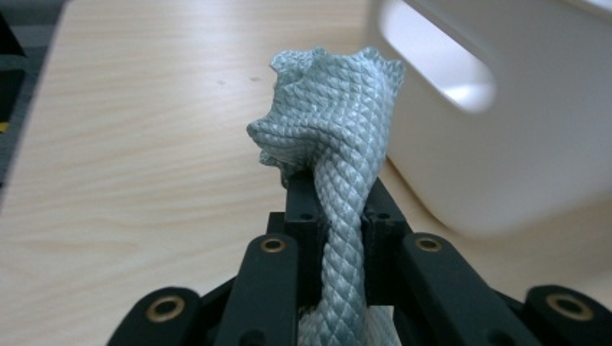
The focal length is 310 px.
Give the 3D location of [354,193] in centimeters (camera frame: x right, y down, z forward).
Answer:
(1.3, 0.6, 8.4)

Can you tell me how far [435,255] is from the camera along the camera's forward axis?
0.220 feet

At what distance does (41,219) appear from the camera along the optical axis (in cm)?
19.8

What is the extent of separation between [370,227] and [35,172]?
25.0 centimetres

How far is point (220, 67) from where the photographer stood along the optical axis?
31.3cm

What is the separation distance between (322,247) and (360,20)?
1.276 feet

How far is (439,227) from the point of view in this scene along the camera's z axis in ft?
0.727

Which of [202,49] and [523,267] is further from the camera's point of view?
[202,49]

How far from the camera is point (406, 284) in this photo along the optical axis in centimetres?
7.2

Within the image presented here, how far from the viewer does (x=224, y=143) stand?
251 mm

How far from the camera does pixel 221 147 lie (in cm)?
24.8

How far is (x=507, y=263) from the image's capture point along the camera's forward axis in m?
0.209

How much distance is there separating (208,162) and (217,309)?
7.24 inches

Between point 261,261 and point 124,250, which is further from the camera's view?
point 124,250

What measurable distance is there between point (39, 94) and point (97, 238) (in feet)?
0.537

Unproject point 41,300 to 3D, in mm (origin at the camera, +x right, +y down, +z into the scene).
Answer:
(-144, 69, 169)

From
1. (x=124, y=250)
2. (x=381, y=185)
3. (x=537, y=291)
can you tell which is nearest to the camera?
(x=537, y=291)
